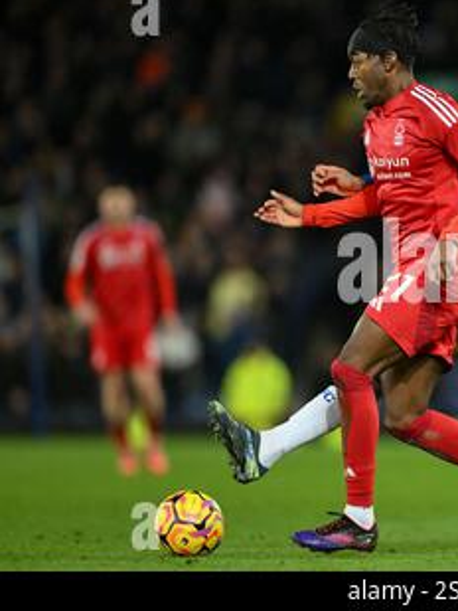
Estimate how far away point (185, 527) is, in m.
15.195
